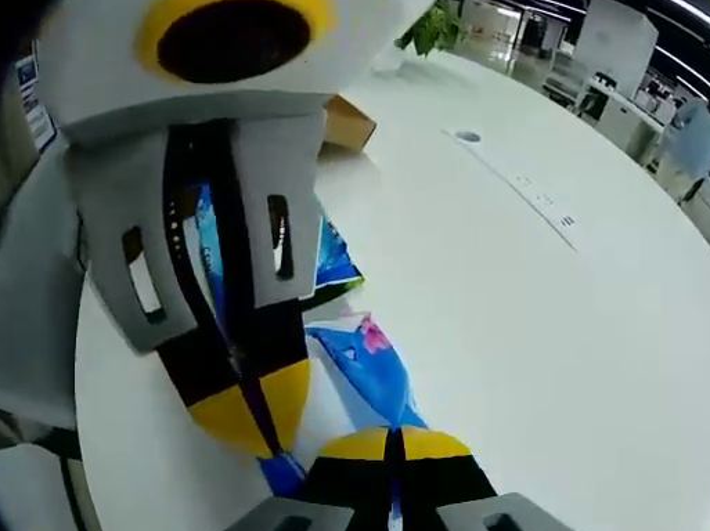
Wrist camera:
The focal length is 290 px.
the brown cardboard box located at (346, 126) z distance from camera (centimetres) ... 29
